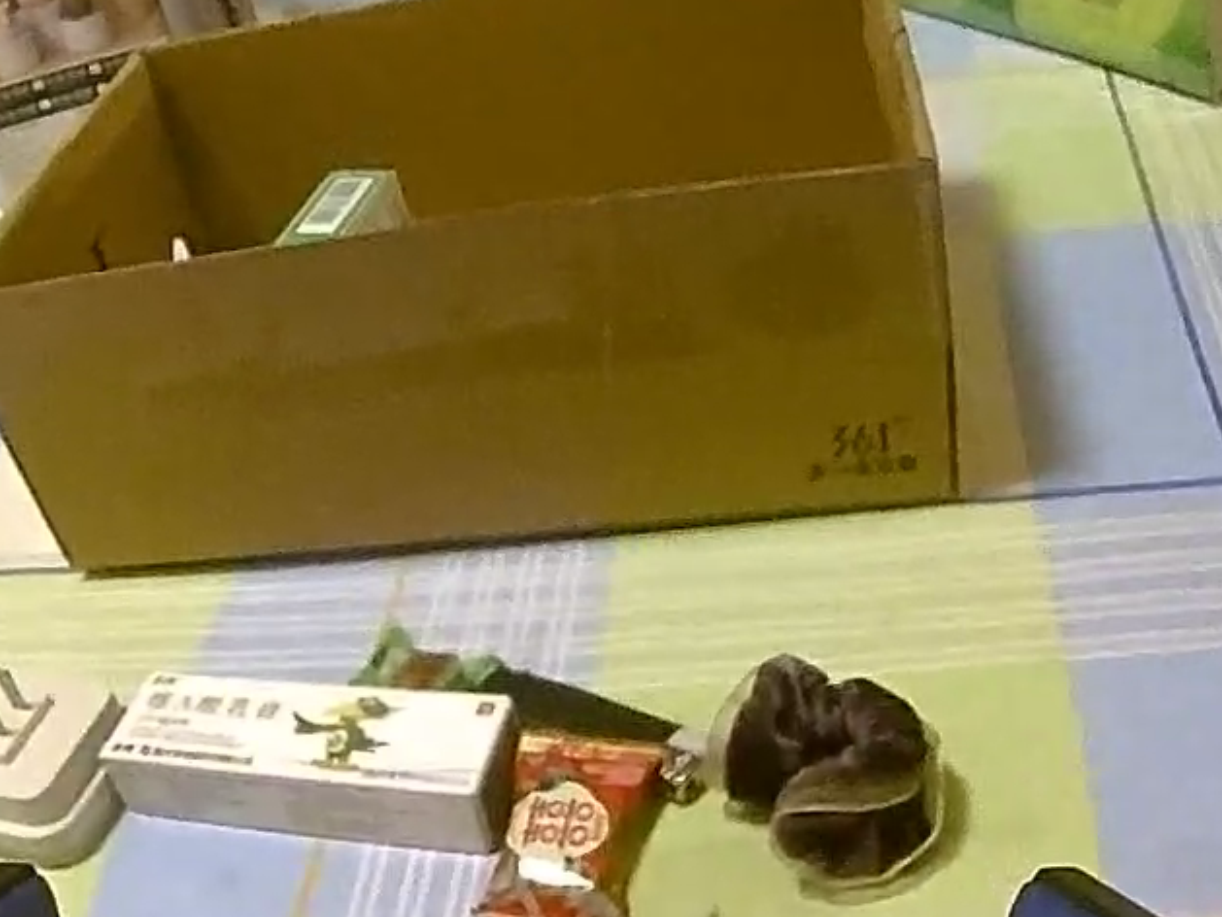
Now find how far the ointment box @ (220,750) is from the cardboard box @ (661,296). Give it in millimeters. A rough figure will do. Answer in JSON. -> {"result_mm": 190}
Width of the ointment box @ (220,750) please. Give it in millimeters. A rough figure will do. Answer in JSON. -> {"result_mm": 45}
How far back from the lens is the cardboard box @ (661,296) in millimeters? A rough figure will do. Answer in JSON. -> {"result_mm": 436}
